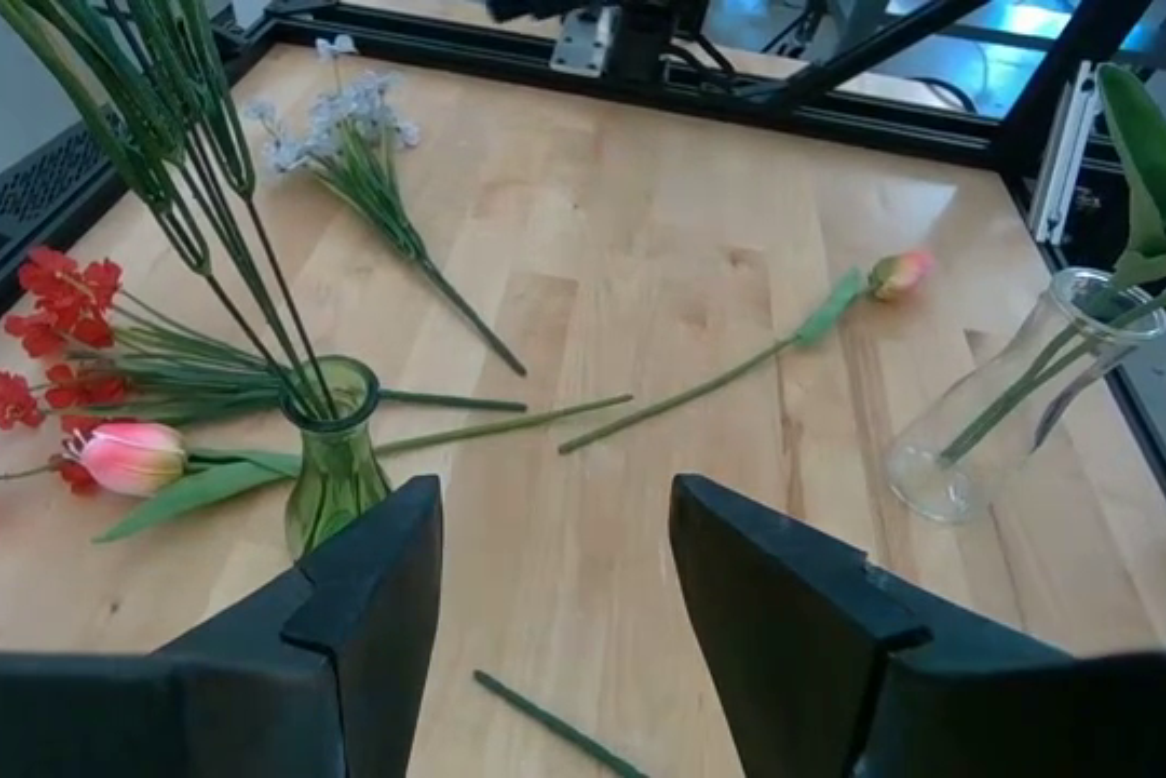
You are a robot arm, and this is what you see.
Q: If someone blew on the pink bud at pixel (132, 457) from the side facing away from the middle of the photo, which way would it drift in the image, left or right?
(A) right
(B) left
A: (A) right
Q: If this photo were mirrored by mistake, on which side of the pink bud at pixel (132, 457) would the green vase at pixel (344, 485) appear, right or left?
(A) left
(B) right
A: (A) left
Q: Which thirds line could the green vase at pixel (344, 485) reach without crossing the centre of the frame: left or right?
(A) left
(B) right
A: (A) left
